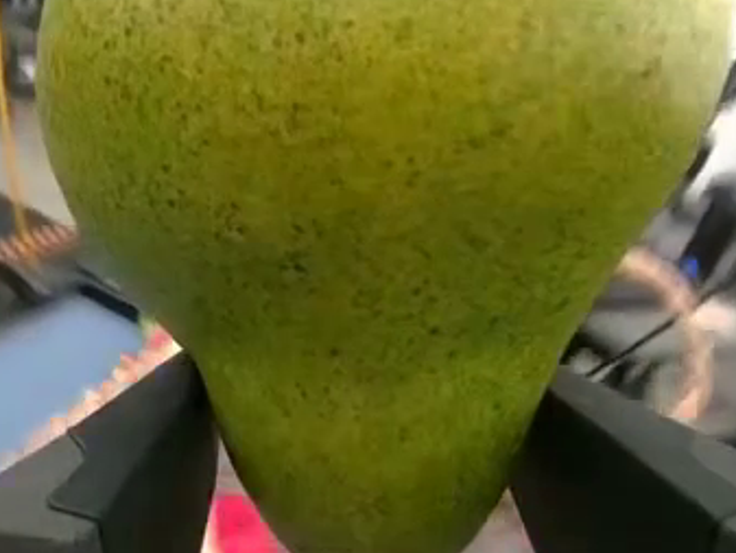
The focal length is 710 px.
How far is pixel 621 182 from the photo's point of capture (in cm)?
7.0

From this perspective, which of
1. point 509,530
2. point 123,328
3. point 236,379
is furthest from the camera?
point 123,328

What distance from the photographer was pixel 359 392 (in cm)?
7.8

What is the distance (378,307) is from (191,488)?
3.6 centimetres

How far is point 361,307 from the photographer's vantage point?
0.07m

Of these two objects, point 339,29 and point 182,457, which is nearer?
point 339,29

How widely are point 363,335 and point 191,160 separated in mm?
25

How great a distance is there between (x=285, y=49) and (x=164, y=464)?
0.04 meters

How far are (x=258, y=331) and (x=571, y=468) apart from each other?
3.8 cm

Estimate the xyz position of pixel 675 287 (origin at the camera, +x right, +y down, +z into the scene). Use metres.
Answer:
(0.151, 0.005, 0.370)

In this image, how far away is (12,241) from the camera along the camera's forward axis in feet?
8.09

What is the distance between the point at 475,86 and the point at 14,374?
623 mm

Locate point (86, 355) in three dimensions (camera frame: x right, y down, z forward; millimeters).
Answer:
(-272, 76, 656)

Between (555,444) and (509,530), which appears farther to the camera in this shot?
(509,530)

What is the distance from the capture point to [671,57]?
67 mm

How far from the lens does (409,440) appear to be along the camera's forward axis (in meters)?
0.08

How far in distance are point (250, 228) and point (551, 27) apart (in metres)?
0.03

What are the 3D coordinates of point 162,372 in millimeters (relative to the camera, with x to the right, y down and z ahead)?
(-27, 13, 90)

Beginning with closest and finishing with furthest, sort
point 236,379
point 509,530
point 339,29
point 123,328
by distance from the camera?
point 339,29, point 236,379, point 509,530, point 123,328

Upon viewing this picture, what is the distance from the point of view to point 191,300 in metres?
0.07

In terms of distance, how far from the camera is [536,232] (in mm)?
70

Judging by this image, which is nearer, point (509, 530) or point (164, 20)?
point (164, 20)

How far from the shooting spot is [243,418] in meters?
0.08
